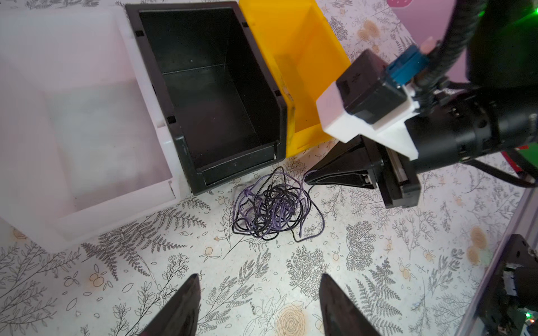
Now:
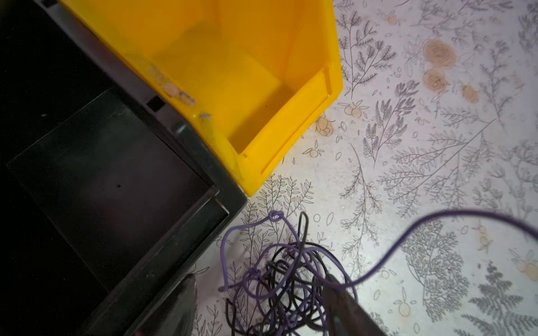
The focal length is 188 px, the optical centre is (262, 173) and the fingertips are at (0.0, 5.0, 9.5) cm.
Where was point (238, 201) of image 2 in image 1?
[282, 155]
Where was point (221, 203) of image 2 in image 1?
[277, 151]
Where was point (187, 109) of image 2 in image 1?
[289, 102]
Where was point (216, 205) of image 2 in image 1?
[273, 150]
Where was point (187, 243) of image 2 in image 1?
[253, 159]
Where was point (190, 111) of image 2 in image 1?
[289, 103]
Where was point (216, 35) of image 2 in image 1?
[294, 66]
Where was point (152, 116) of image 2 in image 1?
[273, 97]
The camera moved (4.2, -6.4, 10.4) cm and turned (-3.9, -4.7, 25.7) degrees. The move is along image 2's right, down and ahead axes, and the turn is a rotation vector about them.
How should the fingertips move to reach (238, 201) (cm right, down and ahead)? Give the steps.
Match in image 1: (282, 155)
Lens distortion: small
With the camera's turn undone = (282, 155) rotated by (3.9, 4.7, -25.7) degrees = (285, 132)
Disparity in y = 132 − 201 = -69 px
Pixels from centre = 132 − 173 = -41 px
Depth = (focal length × move down − pixels from centre × move ahead) / disparity = (188 × (-6.4) − (-41) × 10.4) / (-69) = (-1203.2 − (-426.4)) / (-69) = -776.8 / (-69) = 11.3 cm
Right of the camera = (x − centre x) × depth / focal length = (238 − 262) × 11.3 / 188 = -1.4 cm
Down from the camera = (y − centre y) × depth / focal length = (201 − 173) × 11.3 / 188 = 1.7 cm
Offset = (right, down, depth) − fingertips = (-1.4, 1.7, 11.3) − (0.0, 5.0, 9.5) = (-1.4, -3.3, 1.8) cm
Between the fingers? no
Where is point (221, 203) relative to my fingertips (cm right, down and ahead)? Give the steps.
Match in image 1: (277, 151)
Lens distortion: small
With the camera's turn undone = (277, 151) rotated by (3.9, 4.7, -25.7) degrees = (278, 130)
Disparity in y = 130 − 203 = -73 px
Pixels from centre = 130 − 173 = -43 px
Depth = (focal length × move down − pixels from centre × move ahead) / disparity = (188 × (-6.4) − (-43) × 10.4) / (-73) = (-1203.2 − (-447.2)) / (-73) = -756 / (-73) = 10.4 cm
Right of the camera ≈ -2.2 cm
Down from the camera ≈ 1.5 cm
Offset = (right, down, depth) − fingertips = (-2.2, 1.5, 10.4) − (0.0, 5.0, 9.5) = (-2.2, -3.5, 0.9) cm
Between the fingers? no
